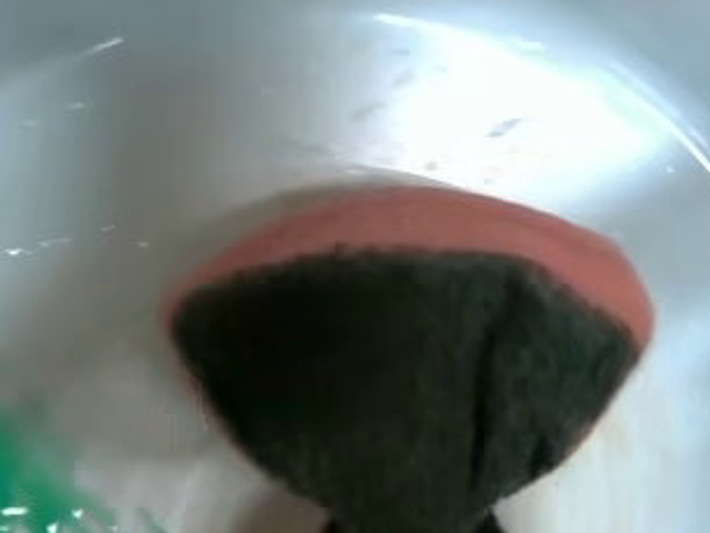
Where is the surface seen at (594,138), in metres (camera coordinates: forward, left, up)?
(0.113, -0.037, 0.020)

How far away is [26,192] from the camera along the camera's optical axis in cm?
10.7

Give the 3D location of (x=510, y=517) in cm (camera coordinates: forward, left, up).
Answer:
(12.4, -2.6, -4.2)

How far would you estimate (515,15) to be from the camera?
0.353ft

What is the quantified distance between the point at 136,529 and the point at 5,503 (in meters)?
0.019

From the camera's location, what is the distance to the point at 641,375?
12.0 cm

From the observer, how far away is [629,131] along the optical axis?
113 millimetres

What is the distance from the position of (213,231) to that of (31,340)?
2.9 cm

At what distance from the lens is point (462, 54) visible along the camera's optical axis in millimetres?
109

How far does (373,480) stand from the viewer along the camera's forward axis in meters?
0.088

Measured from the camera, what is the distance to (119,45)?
0.346 ft

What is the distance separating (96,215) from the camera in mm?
109

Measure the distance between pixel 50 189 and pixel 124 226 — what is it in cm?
1.1

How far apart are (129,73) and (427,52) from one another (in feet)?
0.138

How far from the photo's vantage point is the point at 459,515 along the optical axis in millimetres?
83

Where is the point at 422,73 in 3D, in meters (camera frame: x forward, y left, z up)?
(0.111, -0.010, 0.028)

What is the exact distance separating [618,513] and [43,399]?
0.306 ft
